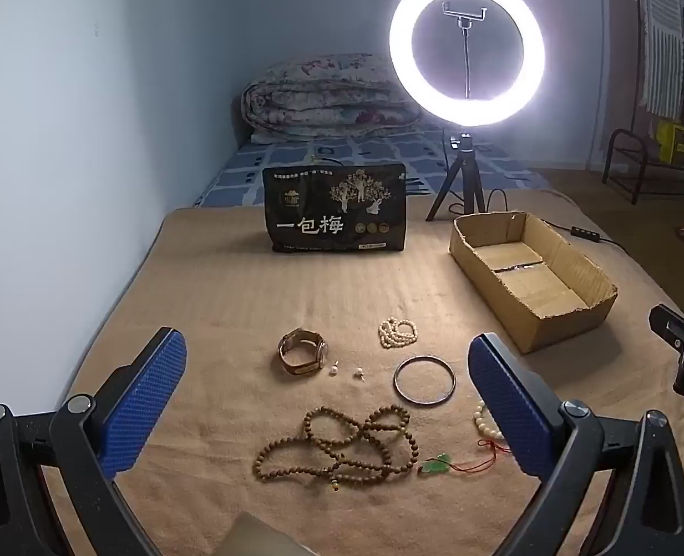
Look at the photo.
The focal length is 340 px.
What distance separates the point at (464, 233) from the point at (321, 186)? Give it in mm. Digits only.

255

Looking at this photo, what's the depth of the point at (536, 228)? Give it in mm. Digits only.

535

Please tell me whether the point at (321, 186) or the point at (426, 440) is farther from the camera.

point at (321, 186)

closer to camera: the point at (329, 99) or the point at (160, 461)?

point at (160, 461)

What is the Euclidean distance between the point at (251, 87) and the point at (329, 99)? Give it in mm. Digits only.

295

